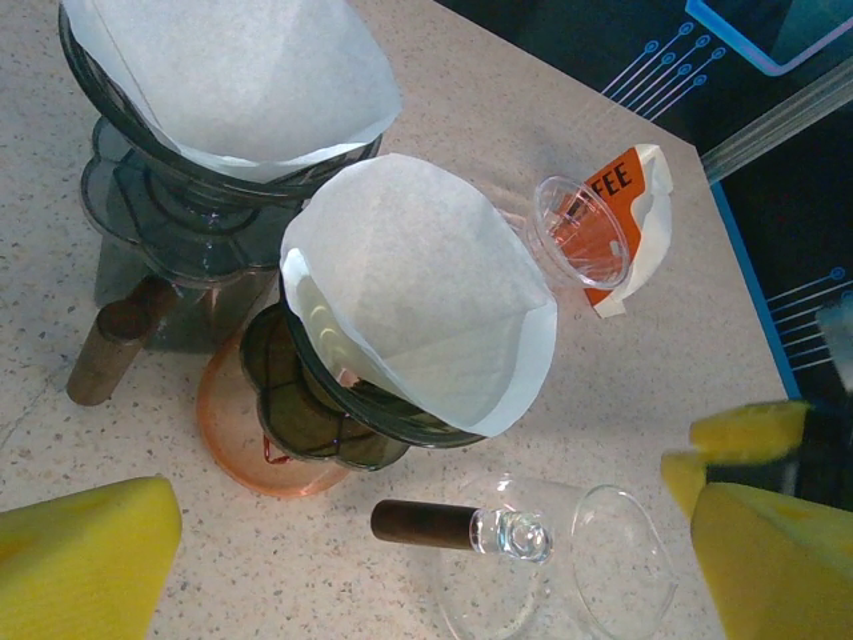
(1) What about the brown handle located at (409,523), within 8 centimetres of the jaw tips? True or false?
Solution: False
